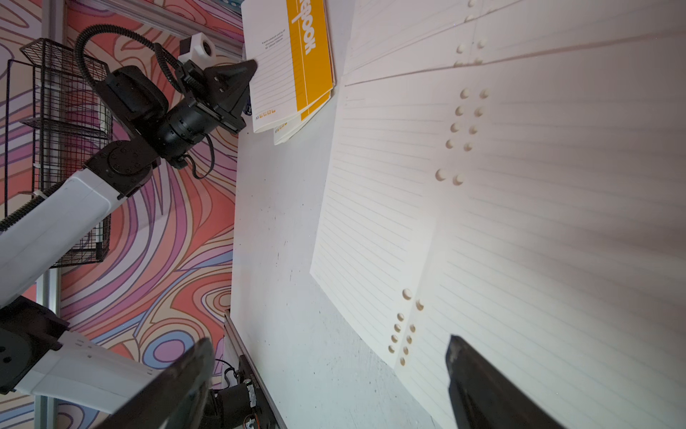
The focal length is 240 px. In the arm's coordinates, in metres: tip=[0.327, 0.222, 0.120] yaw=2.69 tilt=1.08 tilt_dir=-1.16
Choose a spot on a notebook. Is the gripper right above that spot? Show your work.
Notebook: at (284, 25)
Where the gripper would land: (464, 314)
Offset right in the picture ≈ -0.205 m
Offset up in the picture ≈ 0.333 m
Picture right, in the arm's axes = (cos(yaw), sin(yaw)) = (cos(2.69), sin(2.69)) = (-0.900, 0.436)
Picture up, in the arm's axes = (-sin(yaw), cos(yaw)) = (-0.436, -0.900)
Move = offset right × picture right + offset up × picture up = -0.205 × (-0.900, 0.436) + 0.333 × (-0.436, -0.900) = (0.039, -0.389) m
Goal = tip + move = (0.327, 0.222) + (0.039, -0.389) = (0.366, -0.167) m
Distance to move = √(0.039² + (-0.389)²) = 0.391 m
Lined up (within 0.02 m)? 0.391 ≥ 0.02, so no
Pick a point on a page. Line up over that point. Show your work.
Page: at (553, 279)
Where the gripper would land: (464, 314)
Offset right in the picture ≈ 0.046 m
Offset up in the picture ≈ 0.024 m
Picture right, in the arm's axes = (cos(yaw), sin(yaw)) = (cos(2.69), sin(2.69)) = (-0.900, 0.436)
Picture up, in the arm's axes = (-sin(yaw), cos(yaw)) = (-0.436, -0.900)
Move = offset right × picture right + offset up × picture up = 0.046 × (-0.900, 0.436) + 0.024 × (-0.436, -0.900) = (-0.052, -0.002) m
Goal = tip + move = (0.327, 0.222) + (-0.052, -0.002) = (0.275, 0.220) m
Distance to move = √((-0.052)² + (-0.002)²) = 0.052 m
Lined up before moving (within 0.02 m)? 0.052 ≥ 0.02, so no
